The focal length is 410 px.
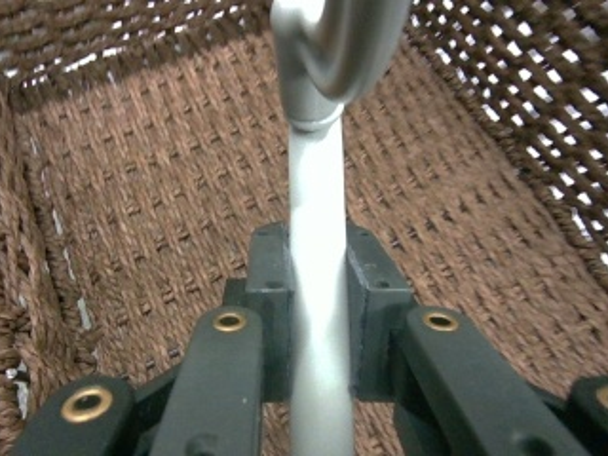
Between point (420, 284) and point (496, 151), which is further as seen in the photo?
point (496, 151)

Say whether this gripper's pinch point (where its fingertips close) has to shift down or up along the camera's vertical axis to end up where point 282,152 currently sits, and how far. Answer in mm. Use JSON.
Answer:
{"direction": "up", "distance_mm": 48}

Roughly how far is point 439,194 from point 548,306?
0.071 meters

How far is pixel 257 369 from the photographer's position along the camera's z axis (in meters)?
0.060

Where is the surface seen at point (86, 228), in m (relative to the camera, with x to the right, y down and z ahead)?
(-0.111, 0.000, 0.202)

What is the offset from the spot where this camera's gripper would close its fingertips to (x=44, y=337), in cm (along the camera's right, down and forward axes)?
(-9.3, 3.1, 2.4)

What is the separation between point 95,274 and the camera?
0.193 meters

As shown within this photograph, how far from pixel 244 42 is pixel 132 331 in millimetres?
181

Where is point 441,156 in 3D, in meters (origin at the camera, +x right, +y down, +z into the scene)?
(0.073, -0.038, 0.226)

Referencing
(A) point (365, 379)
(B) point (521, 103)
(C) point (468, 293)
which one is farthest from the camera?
(B) point (521, 103)

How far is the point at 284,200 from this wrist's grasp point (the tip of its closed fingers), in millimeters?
102

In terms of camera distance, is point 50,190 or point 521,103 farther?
point 521,103

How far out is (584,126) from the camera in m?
0.205

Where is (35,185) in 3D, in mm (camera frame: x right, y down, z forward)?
(-139, -22, 202)

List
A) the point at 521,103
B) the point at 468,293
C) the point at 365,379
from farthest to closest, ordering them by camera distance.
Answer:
the point at 521,103 > the point at 468,293 > the point at 365,379

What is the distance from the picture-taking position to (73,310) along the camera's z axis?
17.7 cm

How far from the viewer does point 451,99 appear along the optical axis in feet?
0.795

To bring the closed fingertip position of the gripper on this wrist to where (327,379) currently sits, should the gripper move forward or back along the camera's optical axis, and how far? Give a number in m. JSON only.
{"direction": "back", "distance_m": 0.029}

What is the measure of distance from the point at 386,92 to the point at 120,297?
183 millimetres

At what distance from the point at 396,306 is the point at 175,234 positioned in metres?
0.149

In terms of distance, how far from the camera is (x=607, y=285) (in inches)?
7.89

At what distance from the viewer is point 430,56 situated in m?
0.255

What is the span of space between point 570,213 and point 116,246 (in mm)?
229

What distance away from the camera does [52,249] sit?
0.189 metres

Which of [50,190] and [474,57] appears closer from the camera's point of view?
[50,190]

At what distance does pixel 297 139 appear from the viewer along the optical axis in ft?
0.334

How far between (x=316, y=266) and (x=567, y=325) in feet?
0.519
